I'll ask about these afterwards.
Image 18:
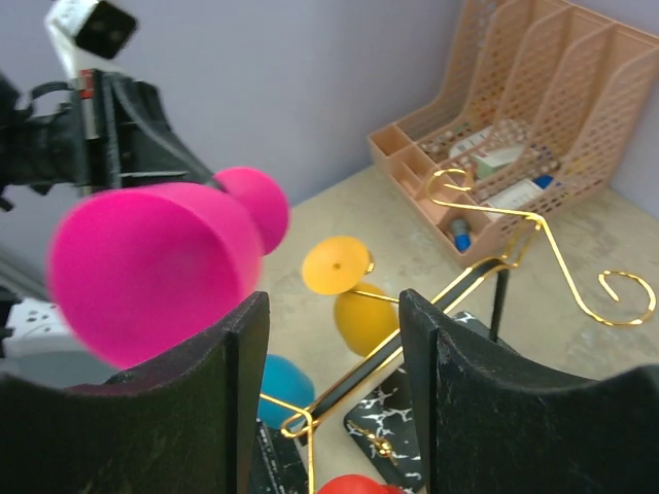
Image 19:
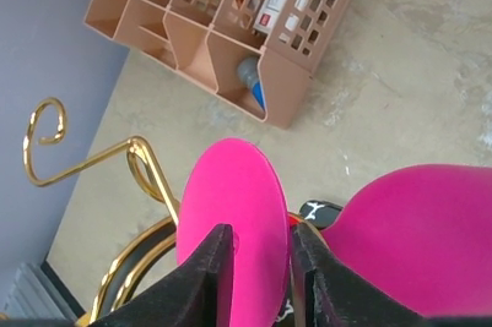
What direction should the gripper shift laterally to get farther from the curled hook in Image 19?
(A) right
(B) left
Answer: A
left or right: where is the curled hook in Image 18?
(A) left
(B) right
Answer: B
